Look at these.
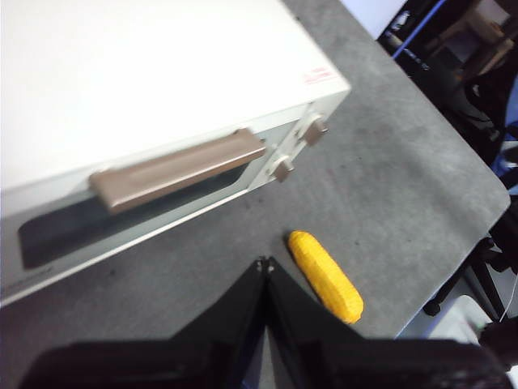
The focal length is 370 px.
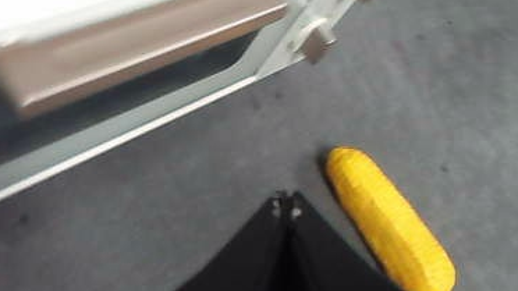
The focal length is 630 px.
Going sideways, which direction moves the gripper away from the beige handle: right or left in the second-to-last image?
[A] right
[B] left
[A] right
